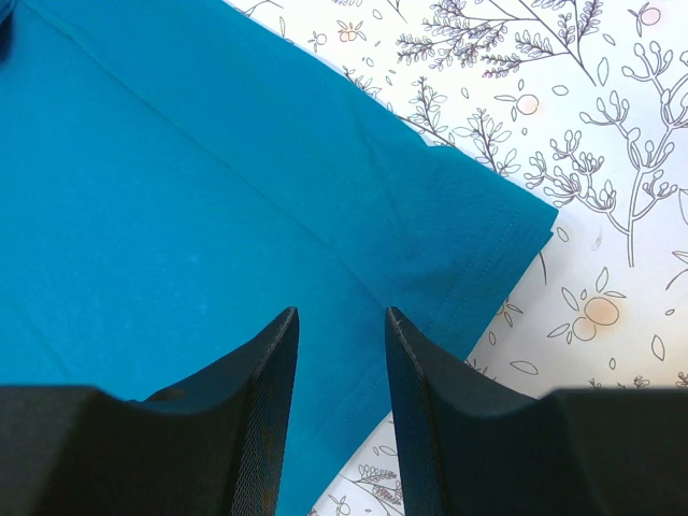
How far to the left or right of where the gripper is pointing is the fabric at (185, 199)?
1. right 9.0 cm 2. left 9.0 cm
2

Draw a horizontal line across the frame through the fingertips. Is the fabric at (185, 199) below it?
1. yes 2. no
2

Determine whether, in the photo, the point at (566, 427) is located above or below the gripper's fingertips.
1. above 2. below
2

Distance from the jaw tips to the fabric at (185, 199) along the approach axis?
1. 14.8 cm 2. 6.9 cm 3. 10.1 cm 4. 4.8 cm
3

